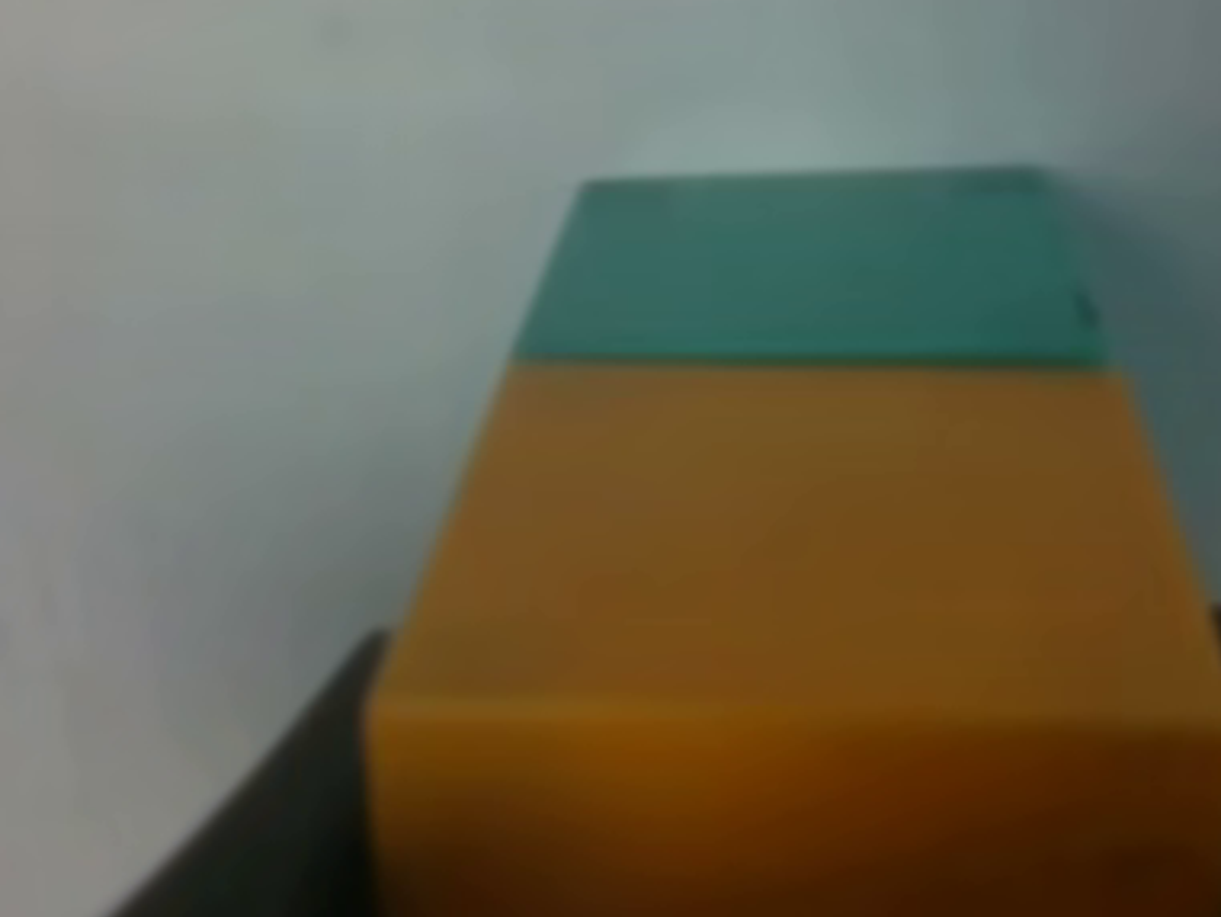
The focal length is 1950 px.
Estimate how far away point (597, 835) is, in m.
0.10
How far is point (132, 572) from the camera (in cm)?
17.4
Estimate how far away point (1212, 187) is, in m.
0.16
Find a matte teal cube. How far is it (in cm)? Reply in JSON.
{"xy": [812, 270], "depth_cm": 14.6}
